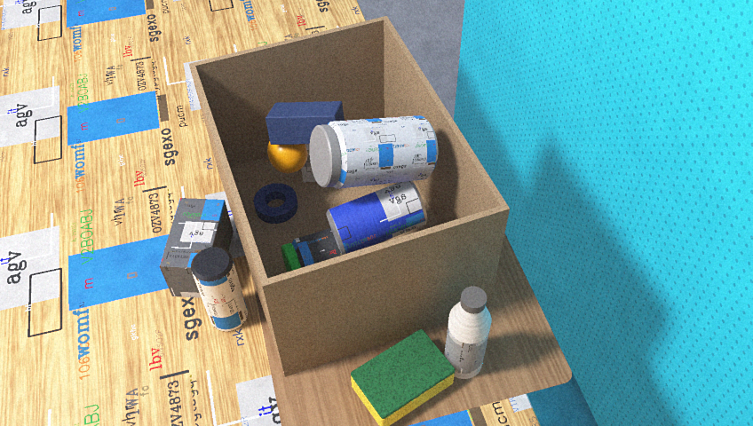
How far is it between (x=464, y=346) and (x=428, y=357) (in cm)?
6.5

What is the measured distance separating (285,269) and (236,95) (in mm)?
271

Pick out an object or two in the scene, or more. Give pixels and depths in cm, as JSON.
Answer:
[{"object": "box", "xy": [191, 238], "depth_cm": 101.0}, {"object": "block", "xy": [300, 120], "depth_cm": 101.1}]

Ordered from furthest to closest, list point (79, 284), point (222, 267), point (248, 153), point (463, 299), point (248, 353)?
point (248, 153) > point (79, 284) > point (248, 353) > point (222, 267) > point (463, 299)

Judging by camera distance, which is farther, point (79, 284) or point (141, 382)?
point (79, 284)

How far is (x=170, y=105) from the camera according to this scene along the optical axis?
4.244 feet

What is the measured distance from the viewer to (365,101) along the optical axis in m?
1.193

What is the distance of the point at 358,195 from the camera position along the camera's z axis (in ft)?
3.777

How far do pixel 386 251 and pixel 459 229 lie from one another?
0.299ft

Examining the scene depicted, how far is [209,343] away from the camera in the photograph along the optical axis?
99.4 cm

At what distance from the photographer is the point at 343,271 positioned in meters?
0.823

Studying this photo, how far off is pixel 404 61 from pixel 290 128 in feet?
0.624

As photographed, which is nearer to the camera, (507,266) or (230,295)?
(230,295)

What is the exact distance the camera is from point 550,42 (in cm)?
147.2

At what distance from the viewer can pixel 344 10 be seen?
1462 mm

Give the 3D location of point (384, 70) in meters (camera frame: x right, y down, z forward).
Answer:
(0.013, -0.226, 1.152)

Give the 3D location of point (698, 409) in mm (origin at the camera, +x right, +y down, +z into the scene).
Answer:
(543, 332, 1222)

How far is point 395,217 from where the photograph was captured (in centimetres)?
93.7
